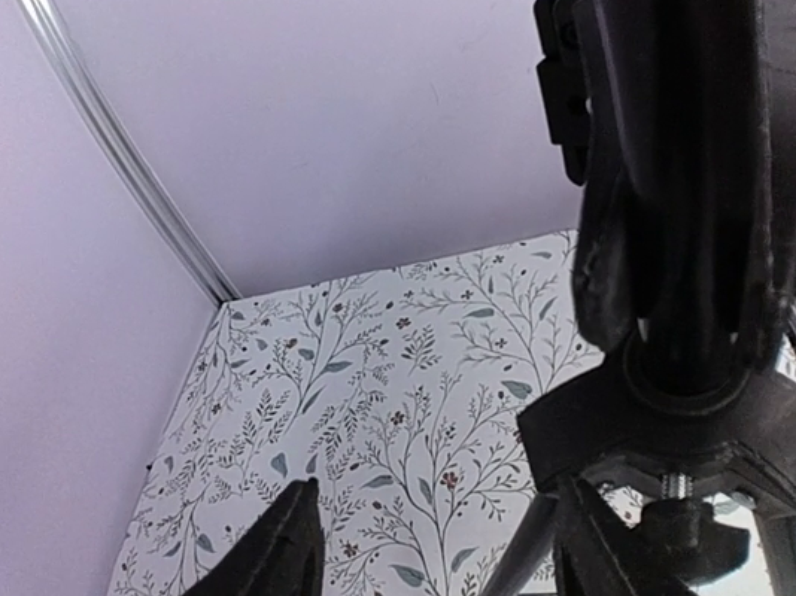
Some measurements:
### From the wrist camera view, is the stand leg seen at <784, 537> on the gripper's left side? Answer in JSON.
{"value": false}

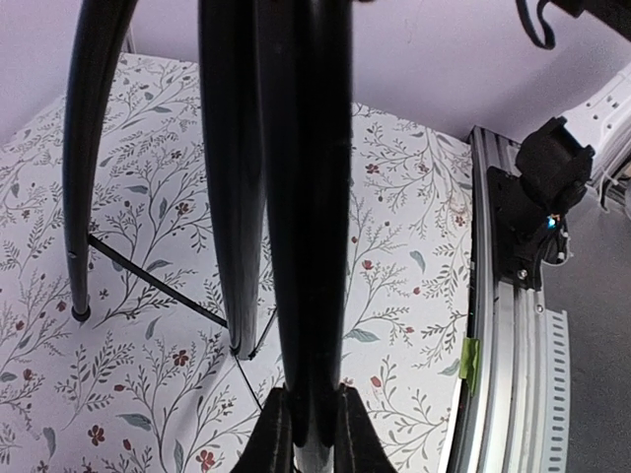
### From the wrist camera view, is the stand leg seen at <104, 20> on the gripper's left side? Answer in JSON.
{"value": true}

